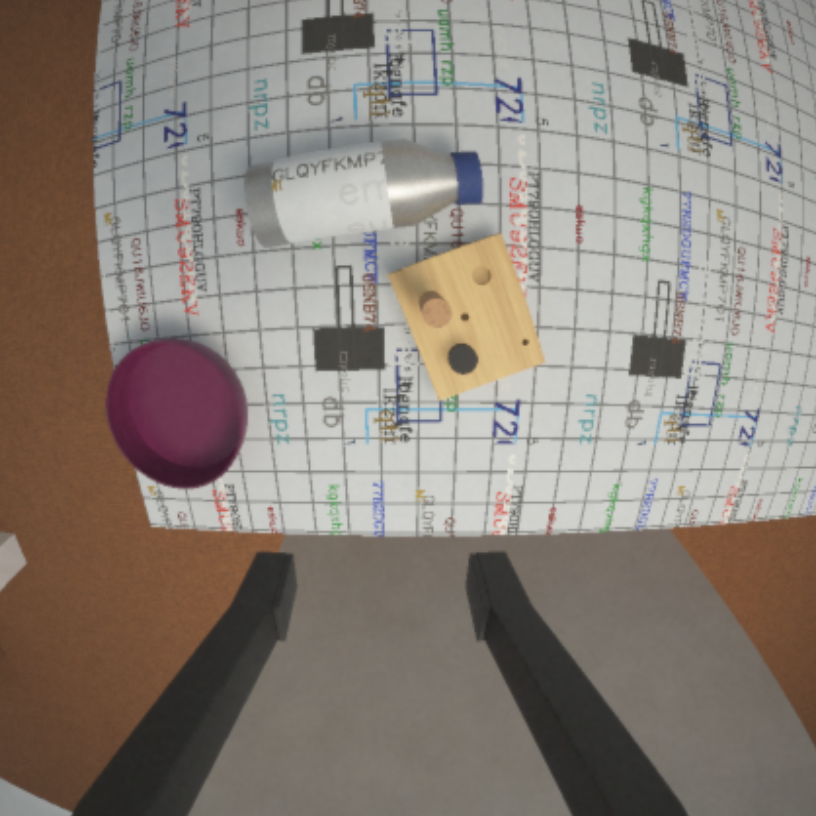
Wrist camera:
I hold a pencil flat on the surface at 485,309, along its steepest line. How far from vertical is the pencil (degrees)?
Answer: 90
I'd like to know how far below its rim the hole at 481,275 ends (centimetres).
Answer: 0.5
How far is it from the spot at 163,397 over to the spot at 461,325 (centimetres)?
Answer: 20.7
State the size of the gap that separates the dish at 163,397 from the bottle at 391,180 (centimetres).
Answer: 7.5
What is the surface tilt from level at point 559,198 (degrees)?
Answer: 0
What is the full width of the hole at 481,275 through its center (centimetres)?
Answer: 1.1
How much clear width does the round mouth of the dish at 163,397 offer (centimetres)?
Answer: 10.0
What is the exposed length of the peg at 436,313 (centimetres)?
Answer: 5.2
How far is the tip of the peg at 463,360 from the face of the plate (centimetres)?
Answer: 0.7
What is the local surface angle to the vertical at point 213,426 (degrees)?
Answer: 90
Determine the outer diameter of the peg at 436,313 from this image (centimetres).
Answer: 1.4
